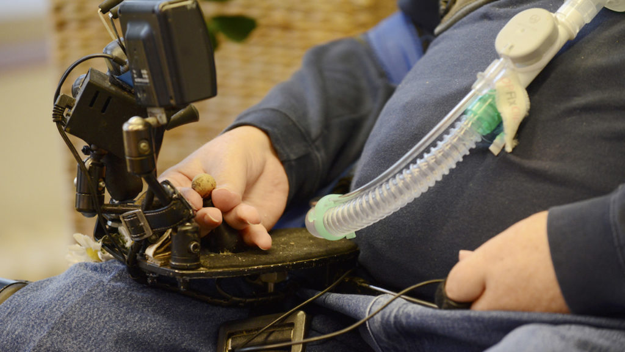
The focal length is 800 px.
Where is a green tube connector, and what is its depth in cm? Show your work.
Position in the image: (318, 219)
Edge pixels: (320, 198), (327, 239)
Size in the image = √((327 − 320)² + (239 − 198)²) = 42 px
Actual size ≈ 3.8 cm
Depth = focal length × actual size / size in the image = 800 × 3.8 / 42 = 72.4 cm
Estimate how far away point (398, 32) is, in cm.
102.5
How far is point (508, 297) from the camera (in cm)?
58.1
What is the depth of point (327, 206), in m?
0.74
